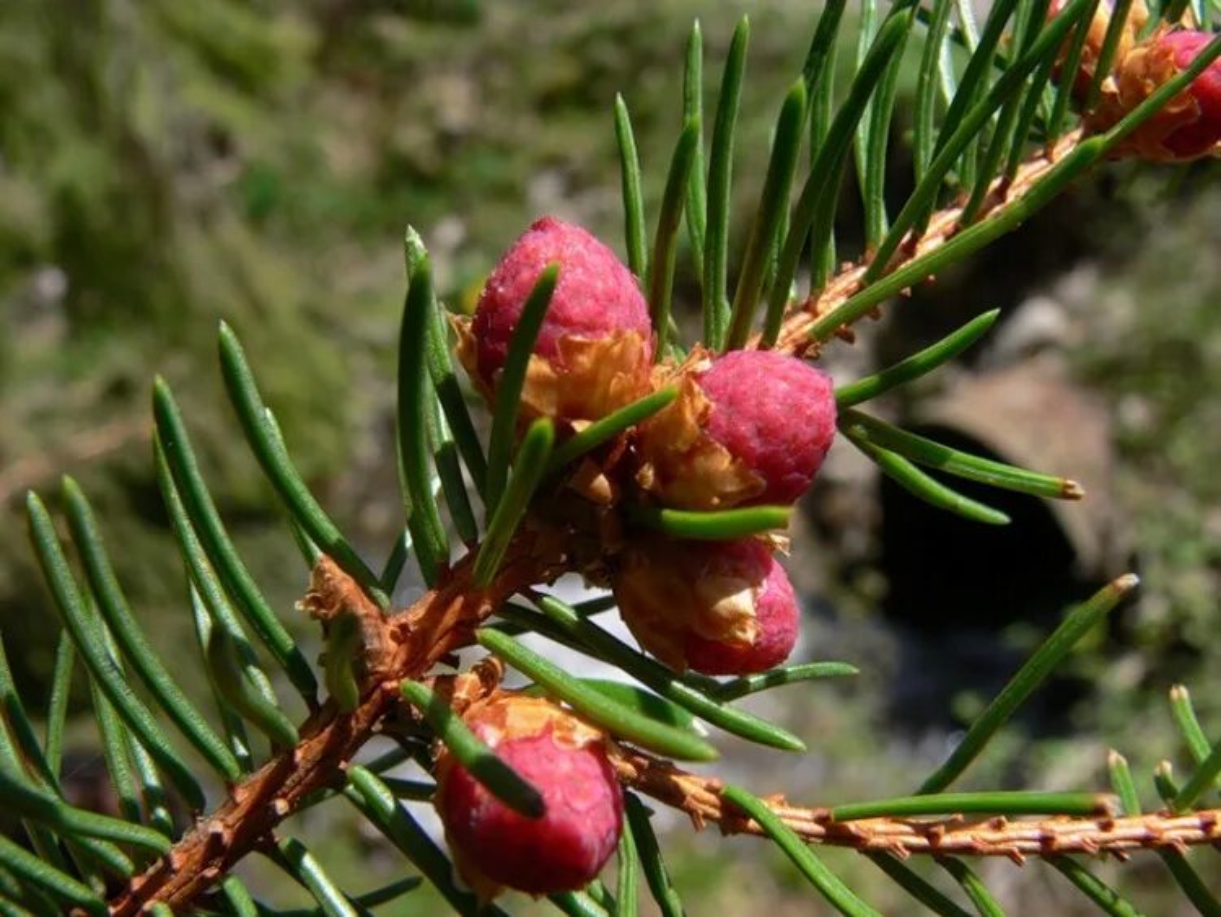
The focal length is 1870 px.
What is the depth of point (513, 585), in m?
0.12
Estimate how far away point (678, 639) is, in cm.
11.5
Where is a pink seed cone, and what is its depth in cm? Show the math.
Position in the image: (560, 789)
Edge pixels: (525, 891), (544, 701)
Apparent span = sqrt((544 - 525)^2 + (891 - 701)^2) = 191 px
Actual span: about 1.1 cm
Distance = focal length * actual span / apparent span = 1870 * 1.1 / 191 = 10.8 cm
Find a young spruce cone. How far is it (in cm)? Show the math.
Position in the image: (570, 329)
Edge pixels: (520, 238), (609, 412)
Apparent span = sqrt((609 - 520)^2 + (412 - 238)^2) = 195 px
Actual span: about 1.2 cm
Distance = focal length * actual span / apparent span = 1870 * 1.2 / 195 = 11.5 cm
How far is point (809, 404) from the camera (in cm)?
10.9
